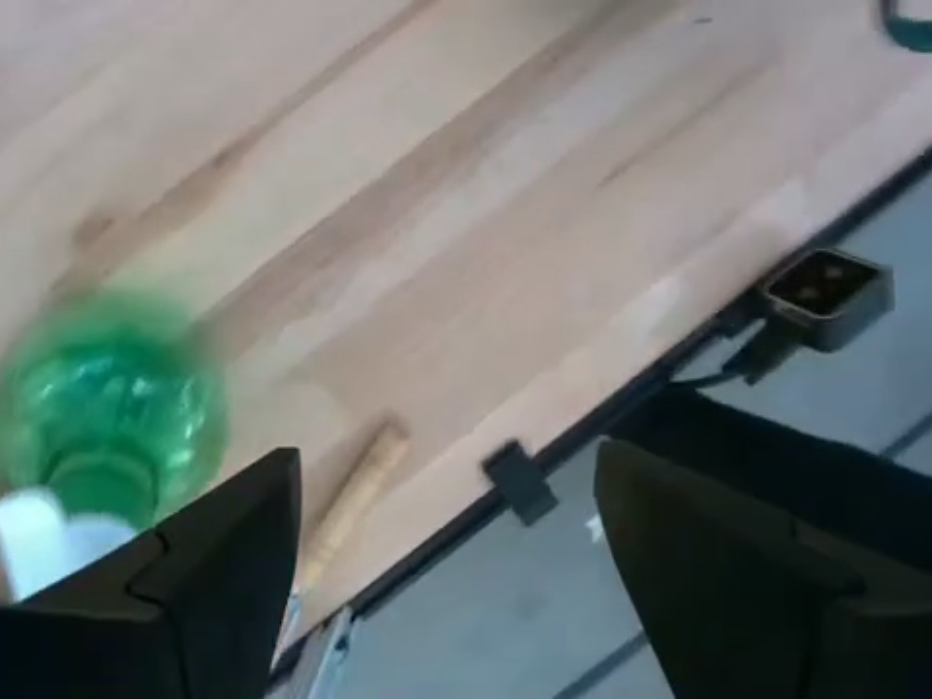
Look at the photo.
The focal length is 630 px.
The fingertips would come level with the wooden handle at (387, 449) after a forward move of 20.3 centimeters.
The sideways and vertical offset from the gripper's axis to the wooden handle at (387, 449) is 1.0 centimeters left and 10.7 centimeters down.
